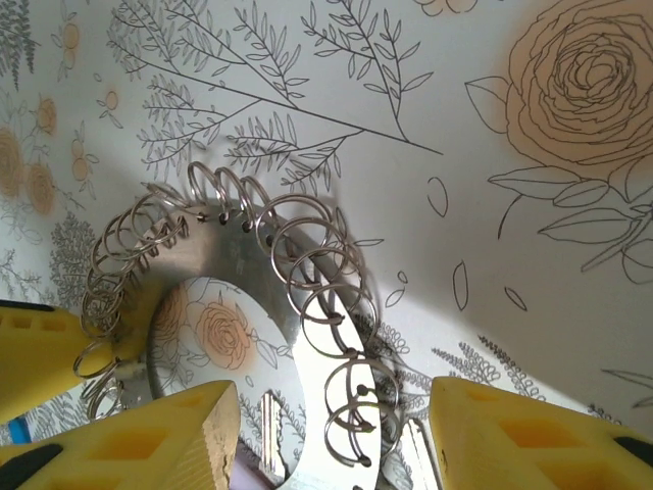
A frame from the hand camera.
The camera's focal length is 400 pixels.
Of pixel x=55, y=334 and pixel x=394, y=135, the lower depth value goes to pixel x=394, y=135.
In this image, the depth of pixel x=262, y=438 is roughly fifteen centimetres.
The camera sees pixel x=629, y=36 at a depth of eight centimetres.
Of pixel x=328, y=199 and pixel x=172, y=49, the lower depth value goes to pixel x=328, y=199.
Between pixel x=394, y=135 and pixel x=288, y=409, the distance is ten centimetres.
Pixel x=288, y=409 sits fourteen centimetres from the camera.
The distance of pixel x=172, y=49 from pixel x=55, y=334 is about fourteen centimetres.
